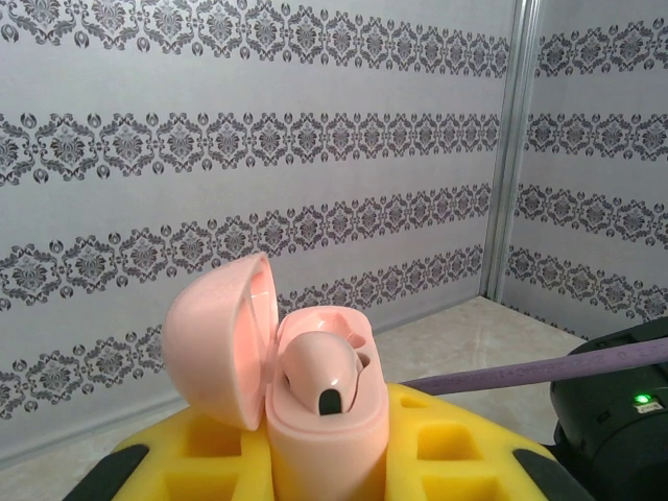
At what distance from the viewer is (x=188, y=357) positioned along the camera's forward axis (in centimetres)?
6.1

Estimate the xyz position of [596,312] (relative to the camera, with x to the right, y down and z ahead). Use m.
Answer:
(0.498, 0.108, 0.751)

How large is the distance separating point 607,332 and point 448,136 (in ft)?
1.510

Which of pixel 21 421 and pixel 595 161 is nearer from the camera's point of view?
pixel 21 421

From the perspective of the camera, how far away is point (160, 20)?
1.489 feet

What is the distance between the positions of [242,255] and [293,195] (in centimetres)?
11.5

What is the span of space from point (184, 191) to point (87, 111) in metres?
0.135

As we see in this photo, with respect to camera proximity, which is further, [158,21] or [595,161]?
[595,161]

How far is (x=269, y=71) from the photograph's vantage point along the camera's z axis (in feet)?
1.764

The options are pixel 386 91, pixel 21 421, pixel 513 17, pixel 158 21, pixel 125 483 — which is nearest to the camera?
pixel 125 483

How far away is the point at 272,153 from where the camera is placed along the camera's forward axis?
57.1 centimetres

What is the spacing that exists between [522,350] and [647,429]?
59.4 centimetres

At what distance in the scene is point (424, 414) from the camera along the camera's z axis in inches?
2.83

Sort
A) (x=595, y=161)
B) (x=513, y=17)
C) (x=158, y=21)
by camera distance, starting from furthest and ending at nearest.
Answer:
(x=513, y=17) → (x=595, y=161) → (x=158, y=21)

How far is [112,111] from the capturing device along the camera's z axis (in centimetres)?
45.2

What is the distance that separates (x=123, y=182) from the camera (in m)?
0.478

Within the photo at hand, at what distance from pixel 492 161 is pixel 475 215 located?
114 mm

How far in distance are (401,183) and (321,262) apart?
0.657 feet

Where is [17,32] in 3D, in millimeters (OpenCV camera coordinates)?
(-299, -213, 392)

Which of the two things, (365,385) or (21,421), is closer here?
(365,385)

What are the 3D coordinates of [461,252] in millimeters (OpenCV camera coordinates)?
(282, -4, 858)

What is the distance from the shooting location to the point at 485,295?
0.920 metres

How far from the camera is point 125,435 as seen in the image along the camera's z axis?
0.496 metres
